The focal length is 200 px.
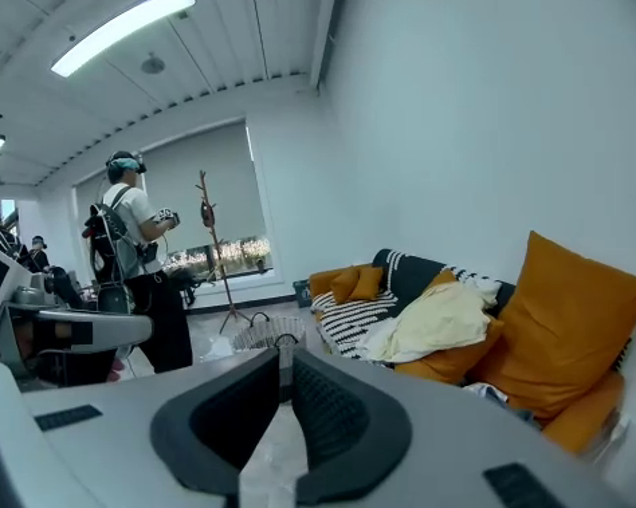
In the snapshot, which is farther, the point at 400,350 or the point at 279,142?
the point at 279,142

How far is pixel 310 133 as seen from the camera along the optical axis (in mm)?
2329

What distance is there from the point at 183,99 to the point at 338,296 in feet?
9.99

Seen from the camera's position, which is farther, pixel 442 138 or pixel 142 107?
pixel 142 107

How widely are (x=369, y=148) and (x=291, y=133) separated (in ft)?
3.96

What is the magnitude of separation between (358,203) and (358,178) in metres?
0.25

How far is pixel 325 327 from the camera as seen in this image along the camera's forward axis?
114.8 cm

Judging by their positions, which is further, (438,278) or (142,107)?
(142,107)

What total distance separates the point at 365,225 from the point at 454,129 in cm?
131.2

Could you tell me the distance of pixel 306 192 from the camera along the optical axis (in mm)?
2411

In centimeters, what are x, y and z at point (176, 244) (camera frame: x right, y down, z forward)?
(-200.3, -13.3, 244.7)

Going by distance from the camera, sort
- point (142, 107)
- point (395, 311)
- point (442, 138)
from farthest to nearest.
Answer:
point (142, 107), point (395, 311), point (442, 138)

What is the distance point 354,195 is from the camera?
2138mm

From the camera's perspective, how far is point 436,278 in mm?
930

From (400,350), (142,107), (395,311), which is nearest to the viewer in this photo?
(400,350)

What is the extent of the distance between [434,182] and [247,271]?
7.971ft

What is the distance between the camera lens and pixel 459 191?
0.84 meters

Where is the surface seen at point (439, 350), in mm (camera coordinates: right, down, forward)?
(379, 291, 559)

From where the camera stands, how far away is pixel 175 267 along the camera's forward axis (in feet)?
8.16

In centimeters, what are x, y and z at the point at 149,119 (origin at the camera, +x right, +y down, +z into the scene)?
(-228.7, -192.5, 191.6)

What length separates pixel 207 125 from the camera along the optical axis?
212.3cm

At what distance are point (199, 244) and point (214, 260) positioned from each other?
0.31 m

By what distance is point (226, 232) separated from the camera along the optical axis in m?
2.55
